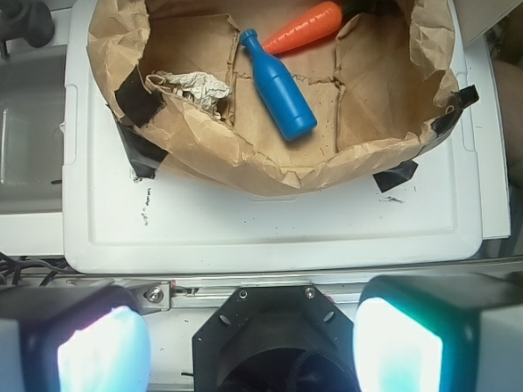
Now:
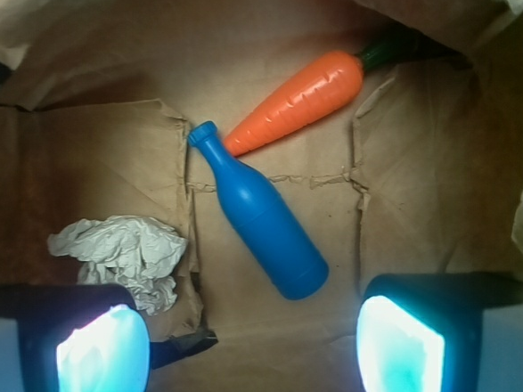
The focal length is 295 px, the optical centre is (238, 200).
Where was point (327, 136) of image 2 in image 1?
[321, 55]
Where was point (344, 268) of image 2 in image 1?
[327, 137]
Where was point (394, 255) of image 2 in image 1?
[360, 129]
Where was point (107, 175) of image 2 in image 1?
[184, 60]
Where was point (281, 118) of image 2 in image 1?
[295, 33]
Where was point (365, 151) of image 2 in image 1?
[343, 62]
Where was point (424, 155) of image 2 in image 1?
[380, 71]
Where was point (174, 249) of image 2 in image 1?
[225, 88]
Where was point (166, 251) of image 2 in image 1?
[221, 87]
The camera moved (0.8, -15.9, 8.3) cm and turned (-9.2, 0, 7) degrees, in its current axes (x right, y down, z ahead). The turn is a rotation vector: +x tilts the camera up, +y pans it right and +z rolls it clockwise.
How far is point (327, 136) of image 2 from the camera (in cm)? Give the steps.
Same point in image 1: (321, 55)
Lens distortion: small
With the camera's turn undone = (321, 55) rotated by (9.2, 0, -7) degrees = (306, -20)
Disparity in y = -20 - 136 = -156 px
Pixels from centre = -20 - 200 = -220 px
Depth = (focal length * move down - pixels from centre * move ahead) / disparity = (295 * (-15.9) - (-220) * 8.3) / (-156) = (-4690.5 - (-1826)) / (-156) = -2864.5 / (-156) = 18.4 cm
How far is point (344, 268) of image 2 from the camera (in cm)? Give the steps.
Same point in image 1: (327, 137)
Lens distortion: small
With the camera's turn undone = (327, 137) rotated by (9.2, 0, -7) degrees = (320, 74)
Disparity in y = 74 - 268 = -194 px
Pixels from centre = 74 - 200 = -126 px
Depth = (focal length * move down - pixels from centre * move ahead) / disparity = (295 * (-15.9) - (-126) * 8.3) / (-194) = (-4690.5 - (-1045.8)) / (-194) = -3644.7 / (-194) = 18.8 cm
